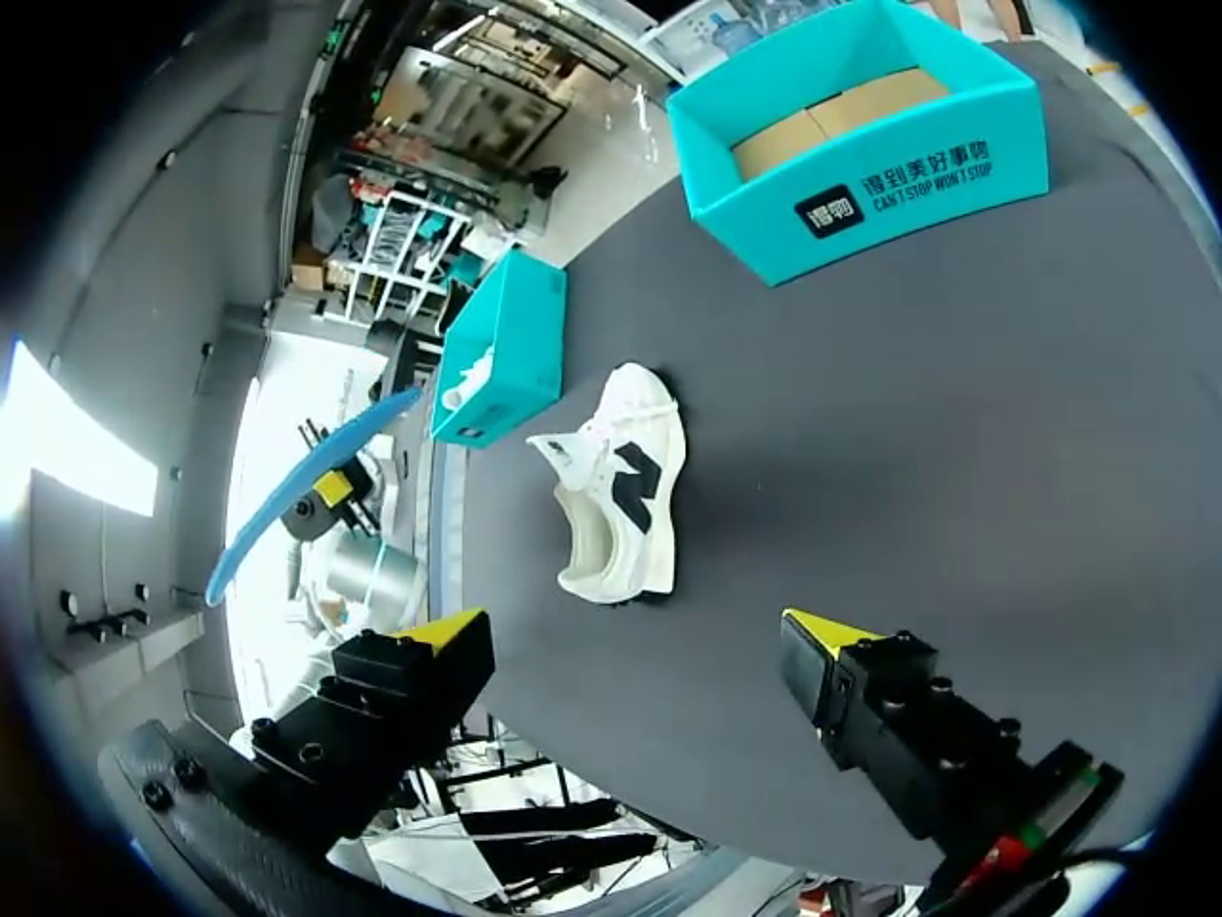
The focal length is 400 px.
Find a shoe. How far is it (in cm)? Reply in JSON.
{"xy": [617, 467], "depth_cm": 43.1}
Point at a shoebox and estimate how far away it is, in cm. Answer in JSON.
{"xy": [510, 316], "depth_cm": 64.4}
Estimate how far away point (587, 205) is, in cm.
248.6
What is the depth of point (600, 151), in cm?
254.8
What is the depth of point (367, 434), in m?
0.247
